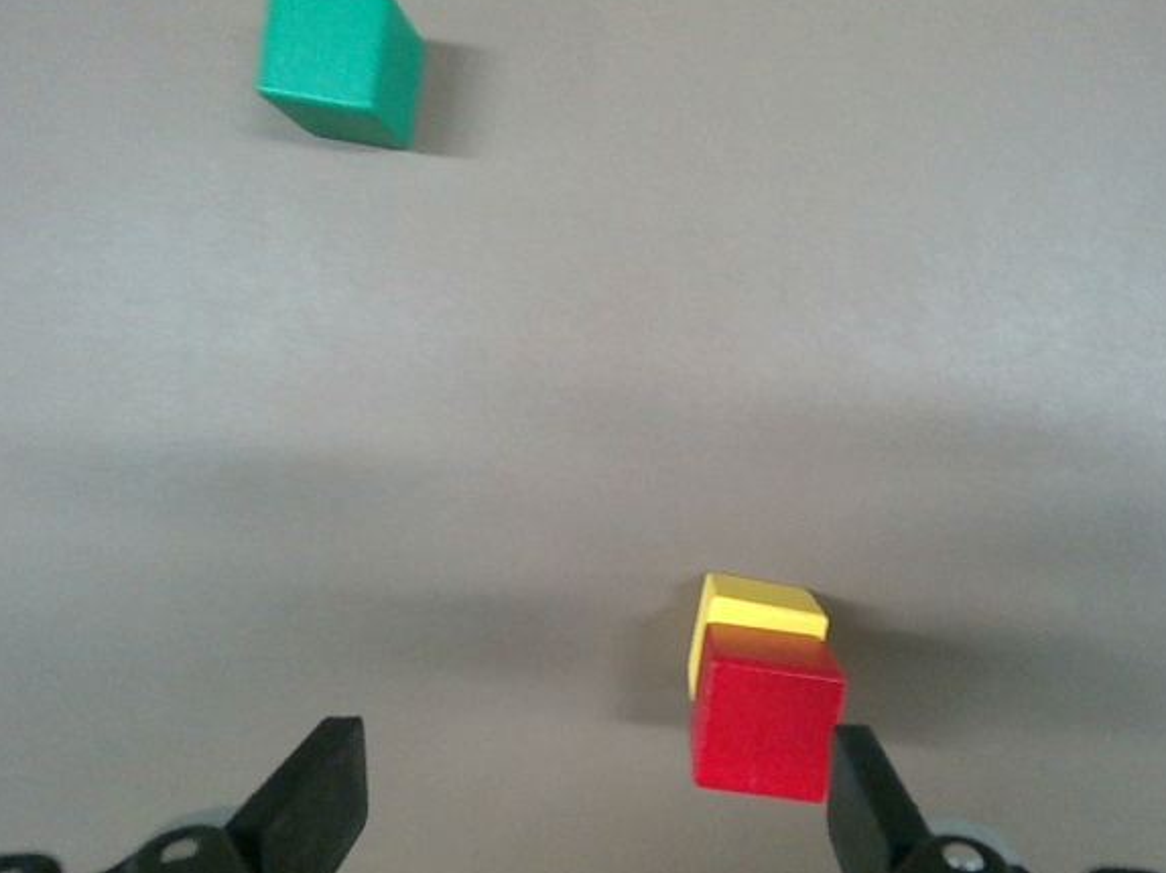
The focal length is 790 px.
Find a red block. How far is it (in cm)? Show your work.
Position in the image: (770, 689)
Edge pixels: (755, 792), (778, 633)
Size in the image = √((778 − 755)² + (792 − 633)²) = 161 px
Physical size ≈ 6.1 cm
Distance = focal length × physical size / size in the image = 790 × 6.1 / 161 = 29.9 cm
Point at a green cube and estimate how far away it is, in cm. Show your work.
Position in the image: (342, 63)
Edge pixels: (262, 47), (422, 74)
Size in the image = √((422 − 262)² + (74 − 47)²) = 162 px
Physical size ≈ 6.7 cm
Distance = focal length × physical size / size in the image = 790 × 6.7 / 162 = 32.7 cm
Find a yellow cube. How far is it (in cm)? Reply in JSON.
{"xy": [744, 601], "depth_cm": 33.3}
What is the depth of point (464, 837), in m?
0.397
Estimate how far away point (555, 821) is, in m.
0.394
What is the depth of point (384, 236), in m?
0.375
